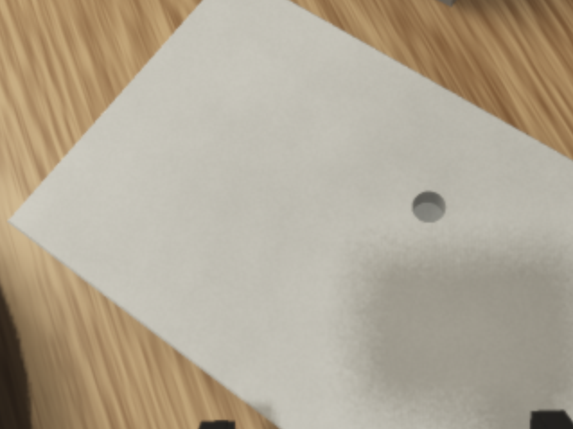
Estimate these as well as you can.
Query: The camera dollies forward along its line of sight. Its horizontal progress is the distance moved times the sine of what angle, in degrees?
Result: 22 deg
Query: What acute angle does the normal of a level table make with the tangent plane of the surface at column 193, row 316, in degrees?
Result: 90 deg
